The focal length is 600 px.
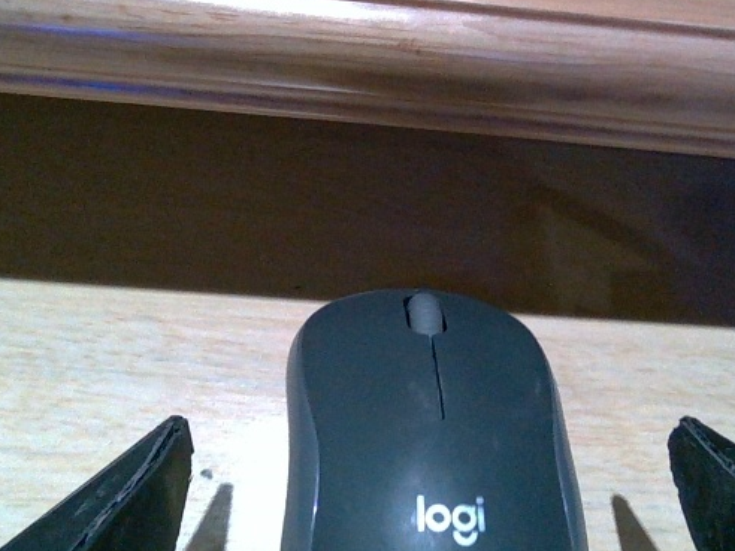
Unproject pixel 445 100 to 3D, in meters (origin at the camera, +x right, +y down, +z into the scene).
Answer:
(0.014, -0.031, 0.108)

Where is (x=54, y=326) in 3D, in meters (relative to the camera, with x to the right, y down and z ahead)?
(-0.080, 0.013, 0.153)

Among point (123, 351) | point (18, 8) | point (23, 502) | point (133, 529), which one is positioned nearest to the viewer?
point (133, 529)

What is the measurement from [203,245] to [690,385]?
0.458 feet

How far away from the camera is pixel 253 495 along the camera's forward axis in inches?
5.02

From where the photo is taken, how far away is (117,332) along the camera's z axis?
0.503 feet

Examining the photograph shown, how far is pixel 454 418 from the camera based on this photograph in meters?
0.107

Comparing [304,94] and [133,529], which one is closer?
[133,529]

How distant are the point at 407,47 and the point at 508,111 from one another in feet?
0.074

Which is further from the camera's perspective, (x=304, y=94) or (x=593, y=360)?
(x=593, y=360)

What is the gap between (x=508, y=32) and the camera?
0.101m

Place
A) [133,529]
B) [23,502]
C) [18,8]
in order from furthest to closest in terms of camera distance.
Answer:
[23,502], [18,8], [133,529]

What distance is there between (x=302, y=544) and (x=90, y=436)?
0.066m

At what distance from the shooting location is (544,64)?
0.103 meters

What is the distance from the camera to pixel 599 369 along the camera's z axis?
0.515 feet

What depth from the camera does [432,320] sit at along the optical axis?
0.408 feet

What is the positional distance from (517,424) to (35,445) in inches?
4.14

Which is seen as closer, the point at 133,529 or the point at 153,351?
the point at 133,529

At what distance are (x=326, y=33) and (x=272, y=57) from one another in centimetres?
1.0

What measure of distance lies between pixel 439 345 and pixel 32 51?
91mm

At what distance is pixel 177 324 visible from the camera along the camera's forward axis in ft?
0.511

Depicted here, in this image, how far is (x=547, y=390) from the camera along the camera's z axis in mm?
118

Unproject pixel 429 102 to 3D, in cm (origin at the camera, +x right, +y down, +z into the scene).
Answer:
(1.1, -3.1, 10.9)
